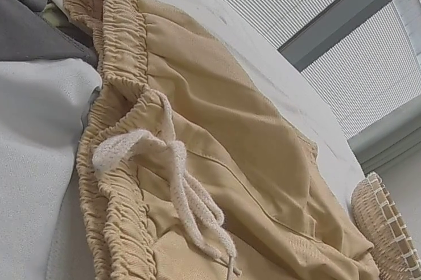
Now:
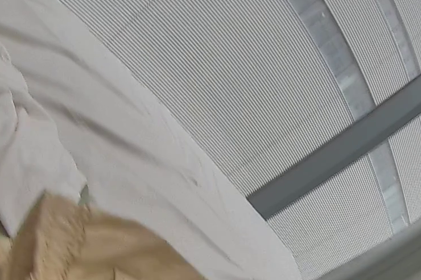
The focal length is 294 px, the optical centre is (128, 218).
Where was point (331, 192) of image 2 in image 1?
[365, 39]
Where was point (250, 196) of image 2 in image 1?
[279, 48]
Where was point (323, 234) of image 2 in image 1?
[360, 85]
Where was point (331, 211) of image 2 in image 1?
[366, 60]
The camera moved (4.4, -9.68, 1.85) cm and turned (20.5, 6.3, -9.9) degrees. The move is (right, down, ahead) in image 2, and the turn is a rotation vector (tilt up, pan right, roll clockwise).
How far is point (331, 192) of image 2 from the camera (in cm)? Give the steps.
Same point in image 1: (365, 39)
Lens distortion: too large to triangulate
Depth ≈ 133.1 cm
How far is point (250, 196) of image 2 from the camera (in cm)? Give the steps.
Same point in image 1: (279, 48)
Lens distortion: too large to triangulate
Depth ≈ 148.2 cm
